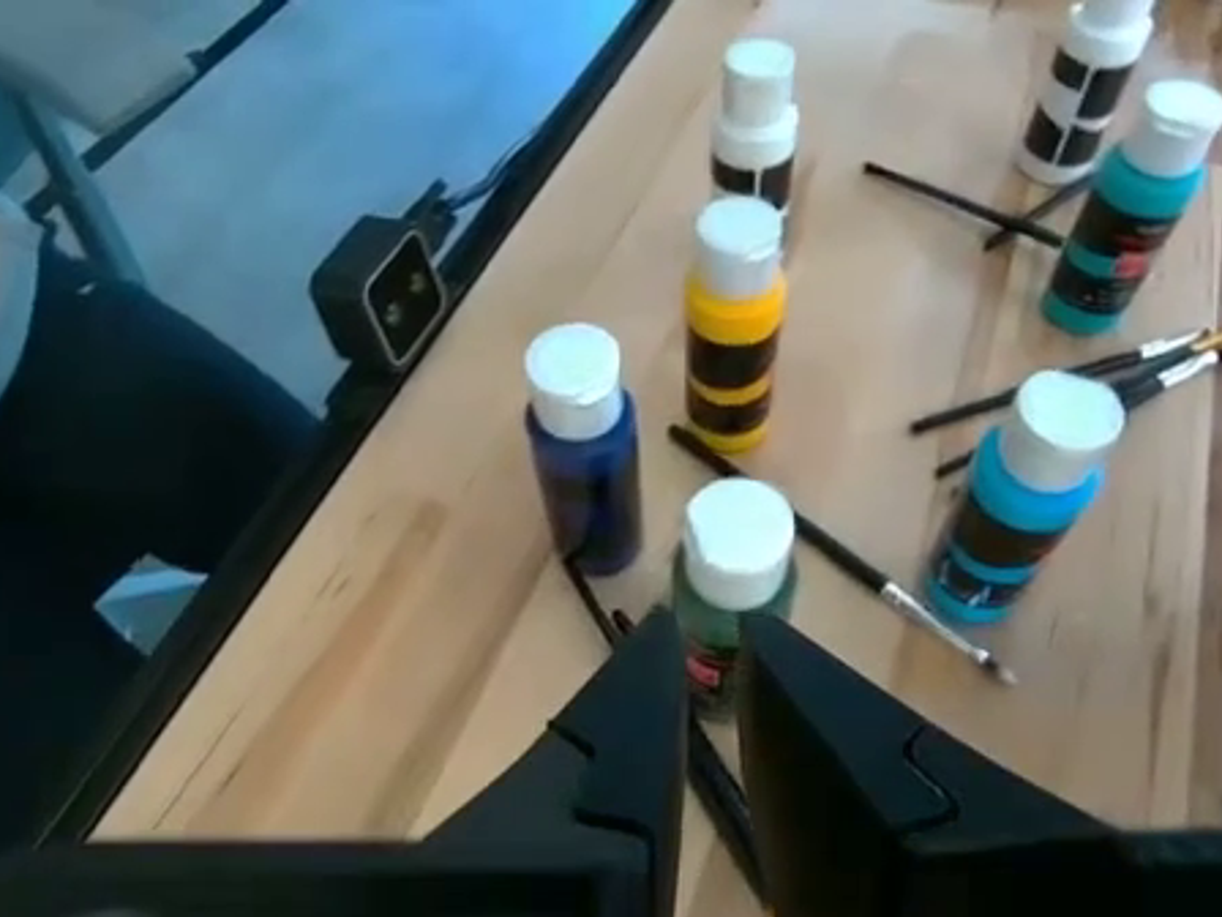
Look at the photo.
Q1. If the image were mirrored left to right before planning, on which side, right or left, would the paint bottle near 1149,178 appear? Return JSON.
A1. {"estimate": "left"}

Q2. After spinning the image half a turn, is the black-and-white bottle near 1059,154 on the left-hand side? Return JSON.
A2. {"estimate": "yes"}

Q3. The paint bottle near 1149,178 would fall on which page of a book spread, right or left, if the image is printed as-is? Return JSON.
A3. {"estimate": "right"}

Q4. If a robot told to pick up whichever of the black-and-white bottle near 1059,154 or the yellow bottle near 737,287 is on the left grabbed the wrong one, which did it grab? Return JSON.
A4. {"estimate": "the black-and-white bottle"}

